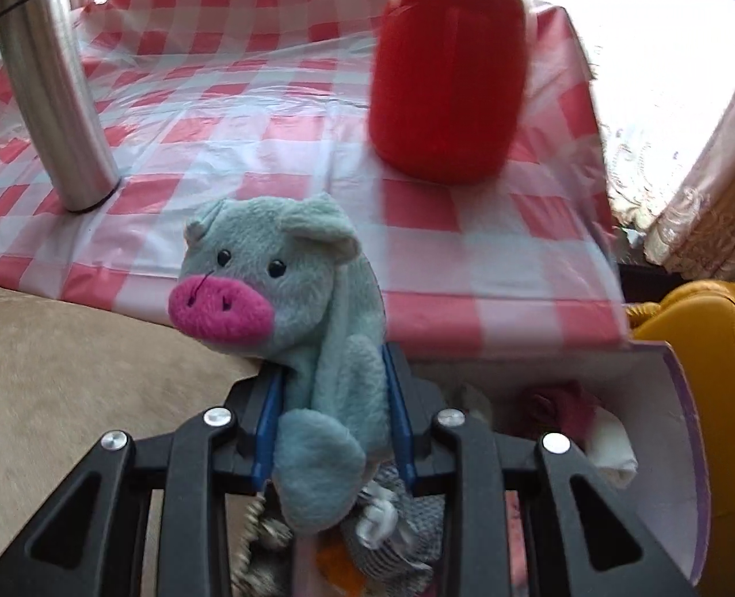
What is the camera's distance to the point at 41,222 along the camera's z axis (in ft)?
0.709

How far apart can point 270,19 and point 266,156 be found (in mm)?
426

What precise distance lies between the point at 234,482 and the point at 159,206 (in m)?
0.244

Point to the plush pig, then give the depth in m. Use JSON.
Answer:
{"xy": [296, 305], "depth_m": 0.105}

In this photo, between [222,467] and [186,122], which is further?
[186,122]

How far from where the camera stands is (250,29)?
479 mm

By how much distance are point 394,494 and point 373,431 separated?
11.4 centimetres

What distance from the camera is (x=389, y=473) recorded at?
0.622 feet

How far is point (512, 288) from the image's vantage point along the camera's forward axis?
0.220 m

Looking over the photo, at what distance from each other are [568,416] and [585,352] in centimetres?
7.6

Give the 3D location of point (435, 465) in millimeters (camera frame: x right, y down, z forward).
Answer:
(16, 38, 73)

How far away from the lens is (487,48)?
17.7 cm

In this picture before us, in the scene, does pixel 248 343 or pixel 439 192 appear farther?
pixel 439 192

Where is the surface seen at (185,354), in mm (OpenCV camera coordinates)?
(-93, 31, 164)

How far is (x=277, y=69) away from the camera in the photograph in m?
0.422

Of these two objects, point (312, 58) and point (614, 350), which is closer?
point (614, 350)

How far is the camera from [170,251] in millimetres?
213

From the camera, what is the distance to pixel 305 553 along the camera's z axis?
0.493ft
